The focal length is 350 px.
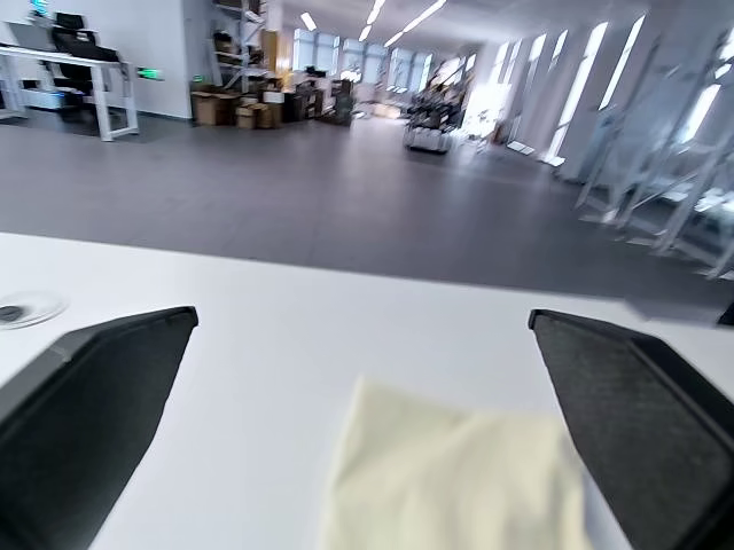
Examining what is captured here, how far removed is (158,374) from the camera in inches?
3.22

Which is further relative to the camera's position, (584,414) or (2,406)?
(584,414)

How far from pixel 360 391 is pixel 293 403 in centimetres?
5.6

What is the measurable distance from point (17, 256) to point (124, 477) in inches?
18.22

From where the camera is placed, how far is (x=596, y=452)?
7.1cm

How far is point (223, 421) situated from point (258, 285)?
181 mm

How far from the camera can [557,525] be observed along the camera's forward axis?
0.22 meters

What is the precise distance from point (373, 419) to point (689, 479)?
237 millimetres

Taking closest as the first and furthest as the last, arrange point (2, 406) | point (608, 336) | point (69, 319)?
point (2, 406)
point (608, 336)
point (69, 319)

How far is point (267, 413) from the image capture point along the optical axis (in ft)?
0.86

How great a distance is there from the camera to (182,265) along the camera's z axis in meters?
0.41

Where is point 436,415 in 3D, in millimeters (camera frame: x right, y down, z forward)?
(57, 100, 283)

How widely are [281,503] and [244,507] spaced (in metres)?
0.02

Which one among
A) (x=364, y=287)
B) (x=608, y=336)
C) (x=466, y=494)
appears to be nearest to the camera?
(x=608, y=336)

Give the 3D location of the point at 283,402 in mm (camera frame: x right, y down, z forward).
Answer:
(-64, 86, 272)

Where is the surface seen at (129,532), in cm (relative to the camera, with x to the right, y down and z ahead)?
(-12.8, 13.0, 18.6)

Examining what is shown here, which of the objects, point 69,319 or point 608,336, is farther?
point 69,319

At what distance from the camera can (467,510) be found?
0.732ft

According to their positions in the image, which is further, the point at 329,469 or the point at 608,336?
the point at 329,469

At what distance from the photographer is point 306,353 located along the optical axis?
1.052ft

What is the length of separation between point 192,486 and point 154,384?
0.568 ft

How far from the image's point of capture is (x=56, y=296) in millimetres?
336

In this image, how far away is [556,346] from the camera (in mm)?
87
